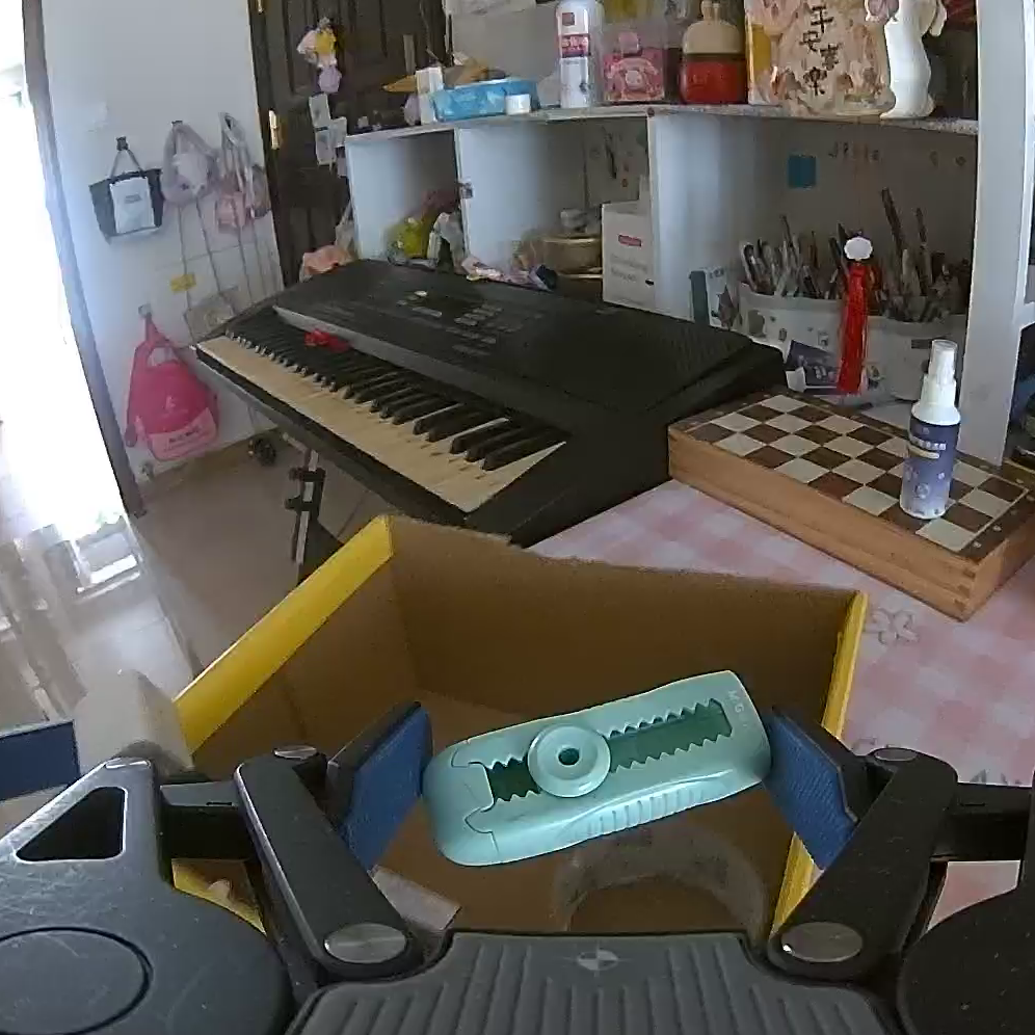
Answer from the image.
length estimate for the teal correction-tape dispenser at x=536, y=787 (inches)	2.4
the wooden chessboard at x=819, y=473 z-depth (inches)	21.1
3D dist the spray bottle at x=934, y=421 to the wooden chessboard at x=819, y=473 (inches)	4.4
camera range to the teal correction-tape dispenser at x=536, y=787 (inches)	5.0
